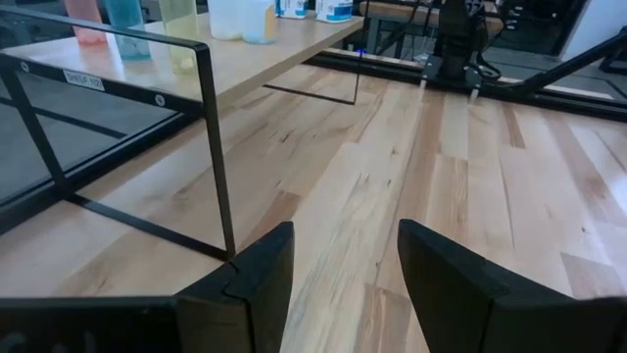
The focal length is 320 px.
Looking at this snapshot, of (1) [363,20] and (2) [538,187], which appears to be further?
(1) [363,20]

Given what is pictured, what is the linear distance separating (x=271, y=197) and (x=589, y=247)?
335mm

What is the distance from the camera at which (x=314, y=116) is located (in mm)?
537

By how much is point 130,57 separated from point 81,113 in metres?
2.284

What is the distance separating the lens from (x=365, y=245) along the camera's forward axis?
30.6cm

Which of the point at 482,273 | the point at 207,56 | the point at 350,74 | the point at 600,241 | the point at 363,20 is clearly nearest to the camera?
the point at 482,273

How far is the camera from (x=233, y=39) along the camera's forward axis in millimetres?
326

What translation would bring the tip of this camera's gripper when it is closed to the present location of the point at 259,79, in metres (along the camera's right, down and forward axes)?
(-0.055, -0.097, 0.139)

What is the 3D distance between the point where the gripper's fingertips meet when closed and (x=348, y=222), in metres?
0.223

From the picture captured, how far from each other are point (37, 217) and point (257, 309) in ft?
1.173

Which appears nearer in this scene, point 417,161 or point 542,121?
point 417,161

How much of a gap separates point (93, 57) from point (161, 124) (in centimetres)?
20.5

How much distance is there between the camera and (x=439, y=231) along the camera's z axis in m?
0.328

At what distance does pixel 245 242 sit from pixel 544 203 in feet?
1.158

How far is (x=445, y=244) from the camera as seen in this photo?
0.275 ft

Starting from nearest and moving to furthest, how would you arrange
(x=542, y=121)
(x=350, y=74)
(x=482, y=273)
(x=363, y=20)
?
(x=482, y=273) < (x=363, y=20) < (x=542, y=121) < (x=350, y=74)

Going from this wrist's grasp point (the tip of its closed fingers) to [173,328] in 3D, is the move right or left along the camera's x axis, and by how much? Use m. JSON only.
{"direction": "left", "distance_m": 0.027}

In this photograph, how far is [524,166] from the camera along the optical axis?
449 millimetres

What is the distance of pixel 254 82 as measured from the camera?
0.243 meters

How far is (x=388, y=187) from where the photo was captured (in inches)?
15.11

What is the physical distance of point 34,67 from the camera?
237 mm

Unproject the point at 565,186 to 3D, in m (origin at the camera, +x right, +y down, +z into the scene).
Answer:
(0.326, 0.009, 0.411)

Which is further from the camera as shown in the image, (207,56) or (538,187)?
(538,187)

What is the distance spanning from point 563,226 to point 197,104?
0.391m

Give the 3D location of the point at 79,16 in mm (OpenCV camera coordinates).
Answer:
(-196, -136, 260)

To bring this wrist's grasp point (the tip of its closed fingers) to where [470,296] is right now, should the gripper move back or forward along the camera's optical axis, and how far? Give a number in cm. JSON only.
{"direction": "back", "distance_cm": 4.5}

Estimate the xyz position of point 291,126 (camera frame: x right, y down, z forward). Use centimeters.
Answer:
(-3.9, -8.3, 50.1)
